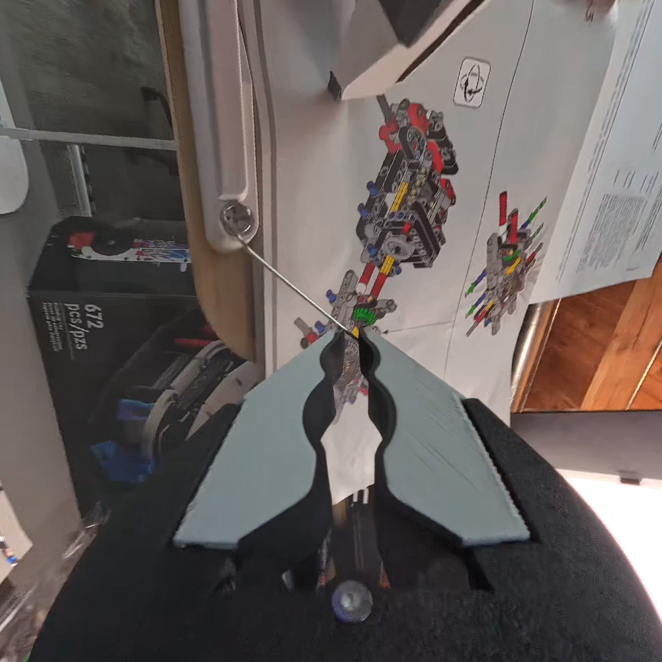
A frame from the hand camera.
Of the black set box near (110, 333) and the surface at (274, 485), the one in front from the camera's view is the surface at (274, 485).
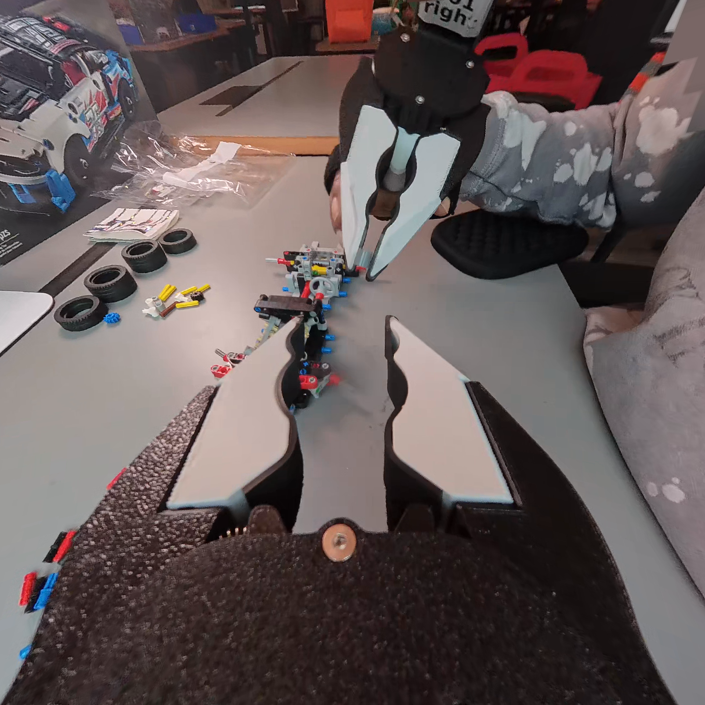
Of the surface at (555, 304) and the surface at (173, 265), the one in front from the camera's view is the surface at (555, 304).
